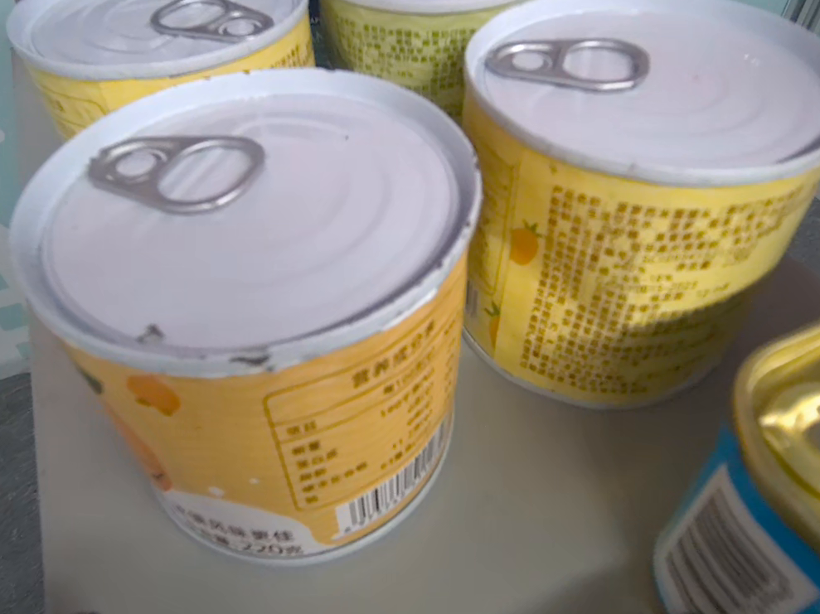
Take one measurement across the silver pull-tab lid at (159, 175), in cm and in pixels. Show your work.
Physical span ~ 3.1 cm
Opposite edges: (88, 175), (256, 175)
Apparent span = 256 - 88 = 168 px
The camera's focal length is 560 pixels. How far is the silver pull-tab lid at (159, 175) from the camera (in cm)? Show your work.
Distance from the camera = focal length * physical span / apparent span = 560 * 3.1 / 168 = 10.3 cm
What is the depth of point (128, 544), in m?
0.117
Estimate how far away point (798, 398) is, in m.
0.076
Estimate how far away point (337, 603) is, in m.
0.109
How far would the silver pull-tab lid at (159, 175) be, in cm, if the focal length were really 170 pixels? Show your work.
Distance from the camera = focal length * physical span / apparent span = 170 * 3.1 / 168 = 3.1 cm
